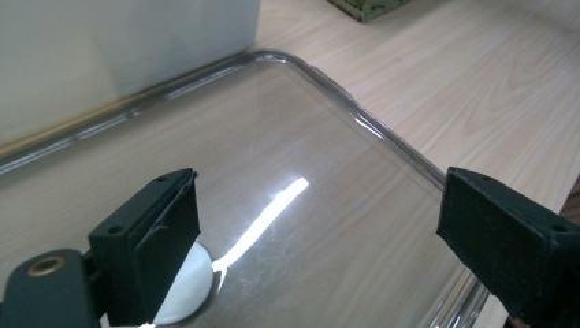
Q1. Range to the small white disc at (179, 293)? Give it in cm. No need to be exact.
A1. 12 centimetres

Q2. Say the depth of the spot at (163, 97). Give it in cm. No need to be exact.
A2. 18 centimetres

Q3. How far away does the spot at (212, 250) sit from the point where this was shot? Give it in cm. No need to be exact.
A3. 14 centimetres

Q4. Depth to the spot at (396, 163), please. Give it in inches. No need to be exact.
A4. 7 inches

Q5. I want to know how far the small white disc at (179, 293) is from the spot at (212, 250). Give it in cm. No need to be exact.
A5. 2 centimetres

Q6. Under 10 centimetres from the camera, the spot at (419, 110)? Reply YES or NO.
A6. NO

